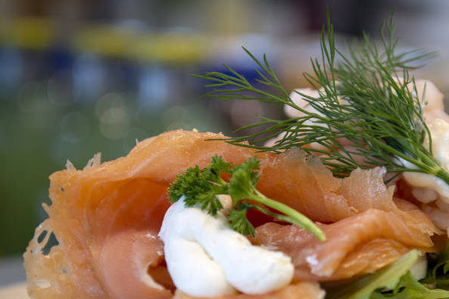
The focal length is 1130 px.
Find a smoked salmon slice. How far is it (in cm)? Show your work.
Pixel: (128, 260)
Opposite edges: (30, 284), (418, 210)
Size in the image = √((418 - 30)² + (284 - 210)²) = 395 px
Actual size ≈ 9.4 cm
Distance = focal length · actual size / size in the image = 1130 · 9.4 / 395 = 26.9 cm
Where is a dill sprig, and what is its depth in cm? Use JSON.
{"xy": [346, 110], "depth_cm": 28.4}
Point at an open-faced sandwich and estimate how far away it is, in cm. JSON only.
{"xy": [339, 246], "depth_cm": 25.2}
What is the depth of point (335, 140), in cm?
28.0
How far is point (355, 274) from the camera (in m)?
0.256
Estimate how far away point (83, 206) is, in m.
0.272
